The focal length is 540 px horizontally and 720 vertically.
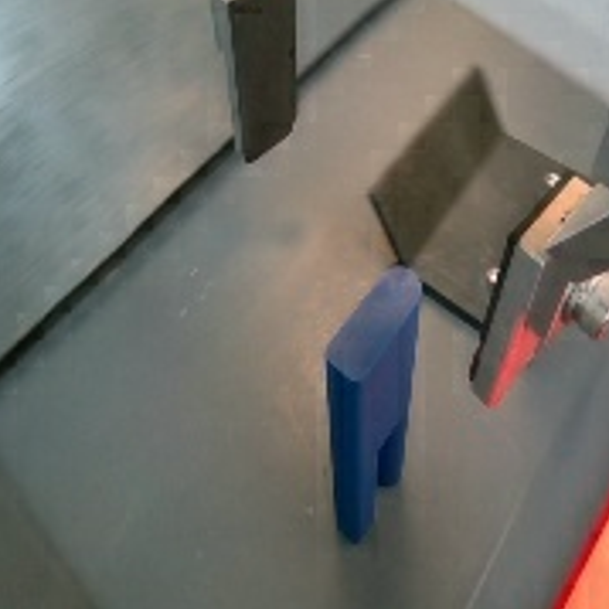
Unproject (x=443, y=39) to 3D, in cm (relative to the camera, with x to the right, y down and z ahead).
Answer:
(11.4, -16.2, 43.5)

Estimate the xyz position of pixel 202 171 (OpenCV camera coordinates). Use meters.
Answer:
(-0.069, -0.067, 0.371)

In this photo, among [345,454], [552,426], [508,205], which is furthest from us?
[508,205]

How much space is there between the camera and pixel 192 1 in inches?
14.65

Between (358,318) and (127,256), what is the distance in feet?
0.69

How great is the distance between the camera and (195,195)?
364mm

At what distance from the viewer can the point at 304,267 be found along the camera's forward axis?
0.32m

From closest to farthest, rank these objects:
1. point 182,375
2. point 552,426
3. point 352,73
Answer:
point 552,426 → point 182,375 → point 352,73

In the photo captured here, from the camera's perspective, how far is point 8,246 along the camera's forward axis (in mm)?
304

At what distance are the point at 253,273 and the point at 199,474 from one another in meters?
0.10

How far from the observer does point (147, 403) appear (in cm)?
28.6

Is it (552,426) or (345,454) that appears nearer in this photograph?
(345,454)

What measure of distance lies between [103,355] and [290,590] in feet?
0.49

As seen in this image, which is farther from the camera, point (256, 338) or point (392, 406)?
point (256, 338)

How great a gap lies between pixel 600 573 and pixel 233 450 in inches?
6.56

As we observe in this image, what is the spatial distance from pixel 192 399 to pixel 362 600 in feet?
0.39

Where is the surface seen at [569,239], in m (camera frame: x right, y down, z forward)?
(0.049, -0.009, 0.096)

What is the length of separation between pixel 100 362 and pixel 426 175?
0.672 ft

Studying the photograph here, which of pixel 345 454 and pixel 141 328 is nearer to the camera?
pixel 345 454

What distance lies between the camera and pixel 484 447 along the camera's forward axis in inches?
10.04

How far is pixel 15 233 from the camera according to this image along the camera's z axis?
30.6 centimetres

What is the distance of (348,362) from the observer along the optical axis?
0.17m

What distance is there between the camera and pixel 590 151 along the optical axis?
0.35 metres
